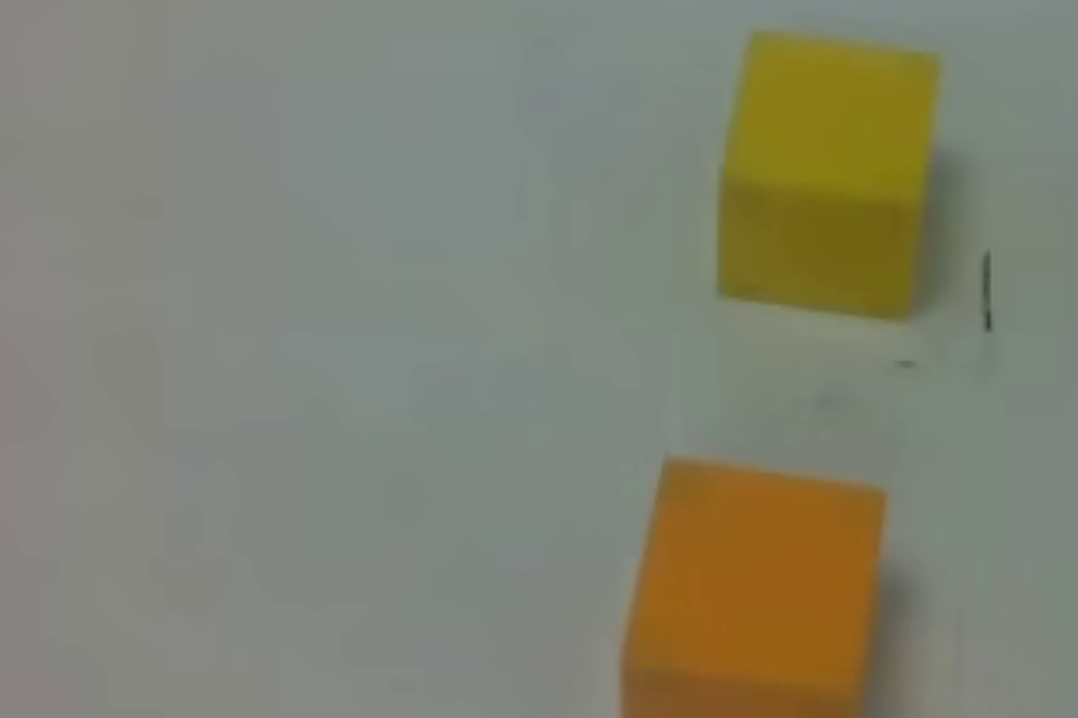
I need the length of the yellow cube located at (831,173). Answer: 57 mm
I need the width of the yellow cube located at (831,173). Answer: 40 mm
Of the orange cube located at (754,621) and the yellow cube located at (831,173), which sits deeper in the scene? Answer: the yellow cube
